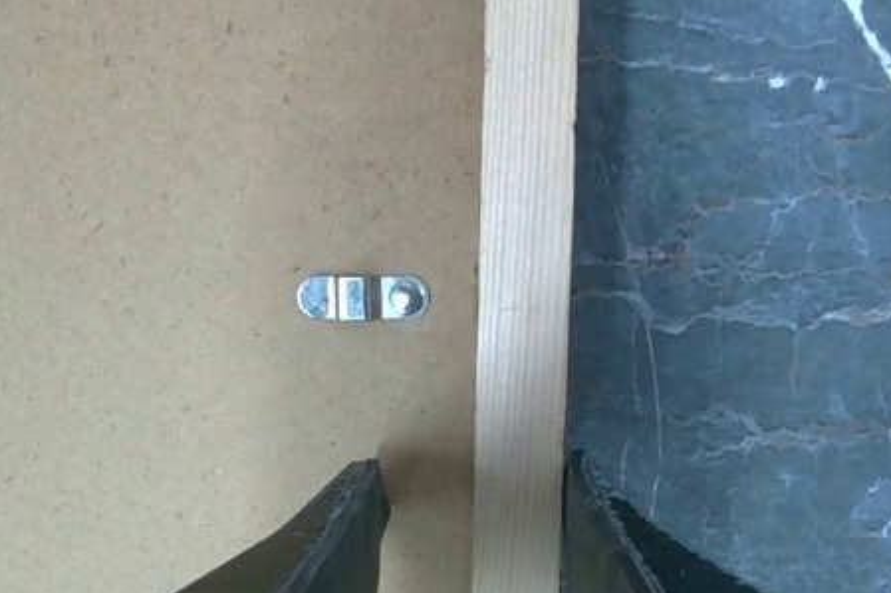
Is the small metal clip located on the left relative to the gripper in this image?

Yes

